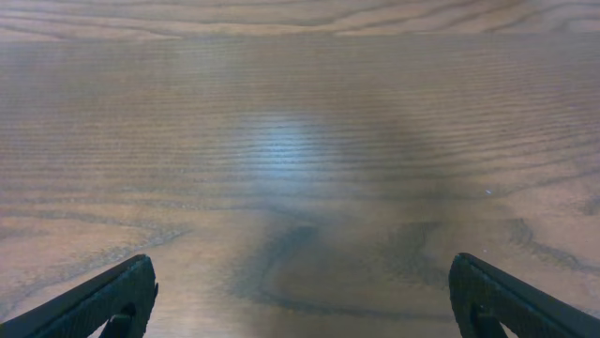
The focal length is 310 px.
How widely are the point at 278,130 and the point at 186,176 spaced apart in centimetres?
7.3

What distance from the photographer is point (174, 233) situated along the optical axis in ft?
0.621

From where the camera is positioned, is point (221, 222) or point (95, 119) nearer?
point (221, 222)

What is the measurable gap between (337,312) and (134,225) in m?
0.135

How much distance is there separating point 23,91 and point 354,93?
0.875 feet

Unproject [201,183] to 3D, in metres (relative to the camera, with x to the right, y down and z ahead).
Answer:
(-0.065, 0.011, 0.206)

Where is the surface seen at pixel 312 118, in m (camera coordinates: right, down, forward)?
(0.012, -0.037, 0.232)

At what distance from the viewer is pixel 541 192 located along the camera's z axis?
0.204 meters

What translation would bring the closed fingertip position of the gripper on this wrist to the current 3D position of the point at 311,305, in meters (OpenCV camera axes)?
(0.008, 0.043, 0.076)

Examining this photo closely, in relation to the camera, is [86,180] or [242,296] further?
[86,180]

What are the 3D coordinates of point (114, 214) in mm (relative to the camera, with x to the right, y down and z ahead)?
(-117, 30, 195)

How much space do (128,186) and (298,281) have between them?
0.424 feet

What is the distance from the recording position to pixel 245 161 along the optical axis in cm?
21.4

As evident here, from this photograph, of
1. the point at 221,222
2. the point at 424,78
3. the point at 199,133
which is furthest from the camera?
the point at 424,78

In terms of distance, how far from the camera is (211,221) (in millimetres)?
193

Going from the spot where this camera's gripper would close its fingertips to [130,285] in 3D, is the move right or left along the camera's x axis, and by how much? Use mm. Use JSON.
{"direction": "left", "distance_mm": 45}

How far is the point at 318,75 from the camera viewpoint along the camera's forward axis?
0.833 feet

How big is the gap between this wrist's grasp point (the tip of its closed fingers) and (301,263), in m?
0.089

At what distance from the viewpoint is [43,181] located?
0.674 ft

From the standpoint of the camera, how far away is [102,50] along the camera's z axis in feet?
0.873

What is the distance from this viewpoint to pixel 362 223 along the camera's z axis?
193mm

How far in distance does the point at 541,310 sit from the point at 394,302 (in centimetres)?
12.0

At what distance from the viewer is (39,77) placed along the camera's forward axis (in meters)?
0.250

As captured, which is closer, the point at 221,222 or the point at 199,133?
the point at 221,222

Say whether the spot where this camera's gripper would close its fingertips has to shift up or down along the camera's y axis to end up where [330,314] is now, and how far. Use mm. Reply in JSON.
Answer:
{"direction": "down", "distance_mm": 47}

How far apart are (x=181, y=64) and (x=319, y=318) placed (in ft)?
0.735

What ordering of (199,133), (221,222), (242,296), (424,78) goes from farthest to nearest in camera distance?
(424,78)
(199,133)
(221,222)
(242,296)
